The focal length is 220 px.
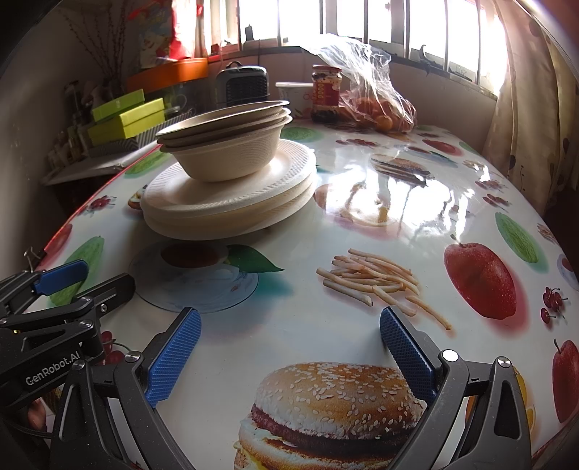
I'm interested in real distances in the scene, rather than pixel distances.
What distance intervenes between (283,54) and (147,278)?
768 millimetres

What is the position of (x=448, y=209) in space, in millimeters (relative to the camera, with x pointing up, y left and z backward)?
(40, -173, -195)

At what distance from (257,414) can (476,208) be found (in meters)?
0.300

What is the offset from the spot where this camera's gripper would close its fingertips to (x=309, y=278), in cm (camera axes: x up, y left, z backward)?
(1.6, -1.2, -0.8)

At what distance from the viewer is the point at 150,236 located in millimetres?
172

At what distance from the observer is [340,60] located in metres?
0.386

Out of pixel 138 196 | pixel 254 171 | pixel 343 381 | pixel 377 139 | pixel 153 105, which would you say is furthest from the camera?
pixel 153 105

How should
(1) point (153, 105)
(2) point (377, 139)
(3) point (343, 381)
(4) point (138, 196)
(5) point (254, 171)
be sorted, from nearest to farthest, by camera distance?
(3) point (343, 381) < (5) point (254, 171) < (4) point (138, 196) < (2) point (377, 139) < (1) point (153, 105)

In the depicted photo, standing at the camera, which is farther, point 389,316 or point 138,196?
point 138,196

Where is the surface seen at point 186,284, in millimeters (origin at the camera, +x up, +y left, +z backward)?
(-25, 68, -135)

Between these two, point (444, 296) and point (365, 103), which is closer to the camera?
point (444, 296)

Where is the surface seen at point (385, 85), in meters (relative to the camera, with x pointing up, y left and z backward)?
(0.387, -0.235, -0.397)

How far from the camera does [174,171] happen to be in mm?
225

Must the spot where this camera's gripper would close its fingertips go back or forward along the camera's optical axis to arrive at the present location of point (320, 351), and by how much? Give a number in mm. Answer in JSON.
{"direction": "back", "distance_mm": 26}

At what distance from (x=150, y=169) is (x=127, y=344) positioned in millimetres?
284

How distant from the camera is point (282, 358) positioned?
0.332ft

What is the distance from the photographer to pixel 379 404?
8.0 centimetres

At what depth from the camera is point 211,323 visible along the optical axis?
0.115 meters

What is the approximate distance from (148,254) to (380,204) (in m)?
0.211

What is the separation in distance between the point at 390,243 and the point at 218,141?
14.9 cm

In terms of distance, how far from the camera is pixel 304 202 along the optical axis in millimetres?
179

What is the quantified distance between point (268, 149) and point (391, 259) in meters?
0.135

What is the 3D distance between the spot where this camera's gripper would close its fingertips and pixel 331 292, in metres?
0.026

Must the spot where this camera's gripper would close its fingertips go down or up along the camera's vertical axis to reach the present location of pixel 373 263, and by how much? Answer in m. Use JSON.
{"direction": "up", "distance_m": 0.025}

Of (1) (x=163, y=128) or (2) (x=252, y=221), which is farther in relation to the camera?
(1) (x=163, y=128)

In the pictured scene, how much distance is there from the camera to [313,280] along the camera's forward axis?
0.136 metres

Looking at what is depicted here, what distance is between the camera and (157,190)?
0.620ft
